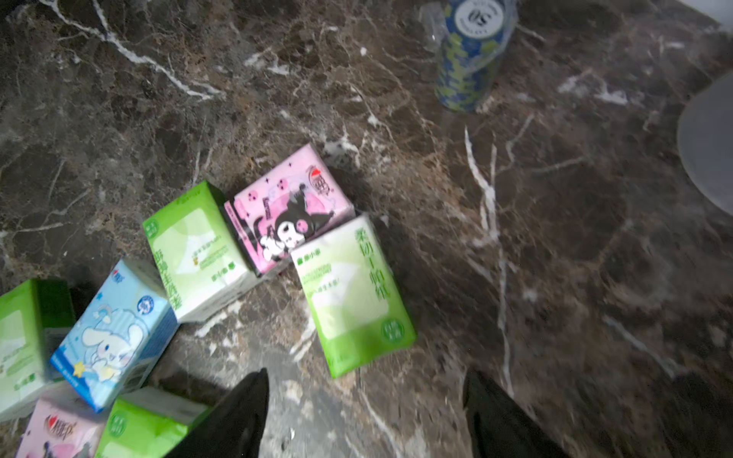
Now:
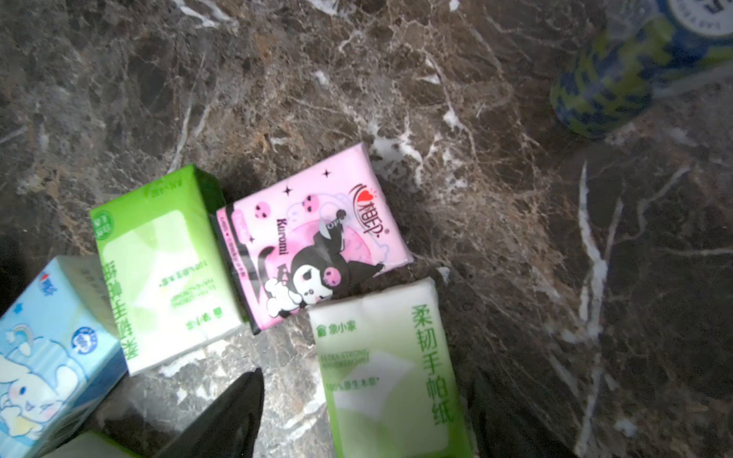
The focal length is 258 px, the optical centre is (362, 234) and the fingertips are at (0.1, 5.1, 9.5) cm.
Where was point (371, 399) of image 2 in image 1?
[336, 294]
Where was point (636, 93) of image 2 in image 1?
[466, 75]
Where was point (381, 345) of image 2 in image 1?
[337, 259]
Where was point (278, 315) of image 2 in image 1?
[271, 260]
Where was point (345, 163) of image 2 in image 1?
[301, 155]
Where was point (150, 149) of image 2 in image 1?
[175, 184]
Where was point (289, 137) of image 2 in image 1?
[267, 155]
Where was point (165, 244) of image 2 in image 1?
[193, 230]
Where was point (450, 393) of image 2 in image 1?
[386, 278]
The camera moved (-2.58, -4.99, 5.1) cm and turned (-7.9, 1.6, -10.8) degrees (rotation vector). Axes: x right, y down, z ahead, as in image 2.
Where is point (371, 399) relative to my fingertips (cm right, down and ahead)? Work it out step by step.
Same point in image 1: (336, 294)
Lens distortion: small
Corrected for the turn = (336, 294) rotated by (7.9, -1.6, 10.8) degrees = (322, 251)
Shift in y = 251 - 399 = -148 px
Pixels from centre = 251 - 234 = 17 px
Depth = (focal length * move down - pixels from centre * move ahead) / shift = (258 * (-4.99) - 17 * 5.1) / (-148) = (-1287.42 - 86.7) / (-148) = -1374.12 / (-148) = 9.3 cm
Right of the camera: about 0.3 cm
Down from the camera: about 5.6 cm
From the fingertips = (right, down, depth) - fingertips = (0.3, 5.6, 9.3) - (0.1, 5.1, 9.5) = (0.2, 0.5, -0.2) cm
Between the fingers? yes
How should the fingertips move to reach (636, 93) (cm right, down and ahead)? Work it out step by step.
Same point in image 1: (466, 75)
Lens distortion: small
Corrected for the turn = (466, 75) rotated by (7.9, -1.6, 10.8) degrees = (501, 49)
Shift in x = 501 - 636 = -135 px
Pixels from centre = 501 - 362 = 139 px
Depth = (focal length * move right - pixels from centre * move ahead) / shift = (258 * (-2.58) - 139 * 5.1) / (-135) = (-665.64 - 708.9) / (-135) = -1374.54 / (-135) = 10.2 cm
Right of the camera: about 10.9 cm
Down from the camera: about -5.3 cm
From the fingertips = (right, down, depth) - fingertips = (10.9, -5.3, 10.2) - (0.1, 5.1, 9.5) = (10.8, -10.4, 0.7) cm
Between the fingers? no
